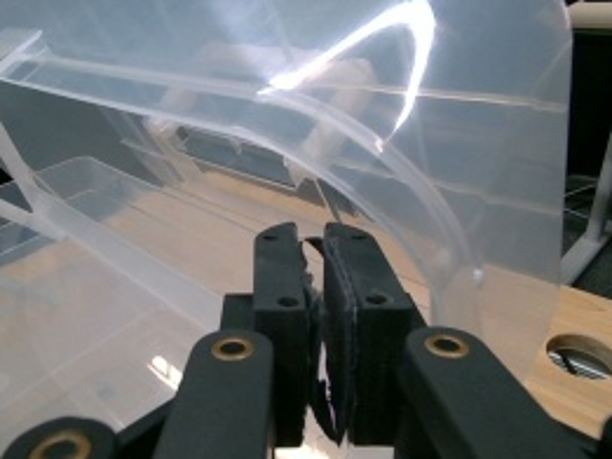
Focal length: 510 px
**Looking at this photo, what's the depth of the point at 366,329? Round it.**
8 centimeters

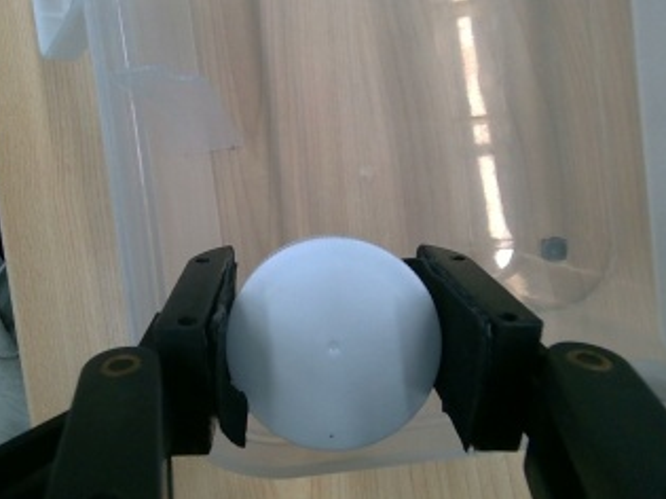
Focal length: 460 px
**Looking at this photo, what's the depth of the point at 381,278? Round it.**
9 centimeters

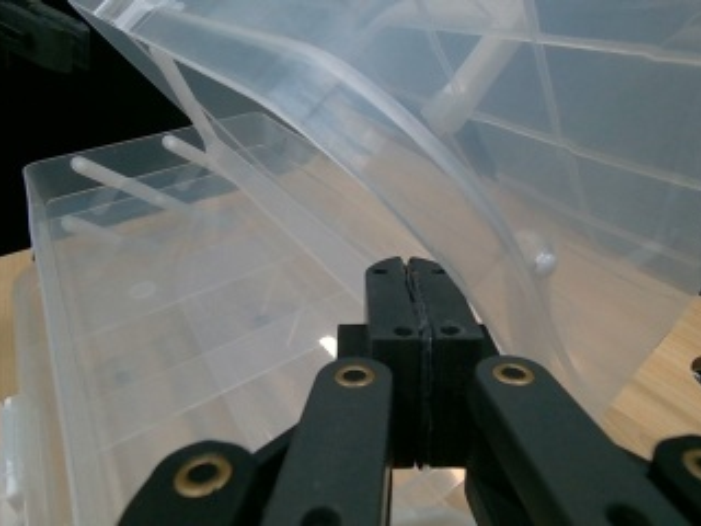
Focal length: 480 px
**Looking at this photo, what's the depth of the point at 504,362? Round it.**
7 centimeters

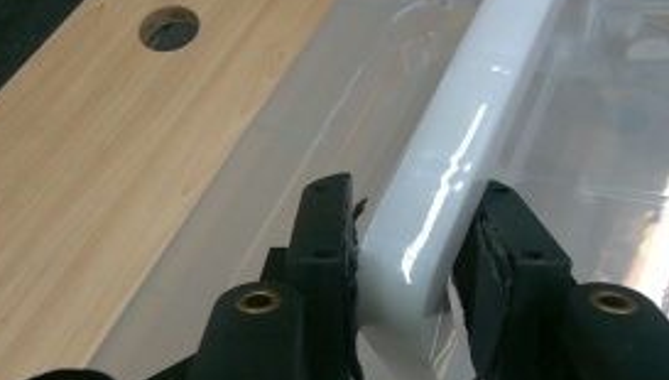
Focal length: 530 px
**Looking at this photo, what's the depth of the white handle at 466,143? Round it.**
10 centimeters

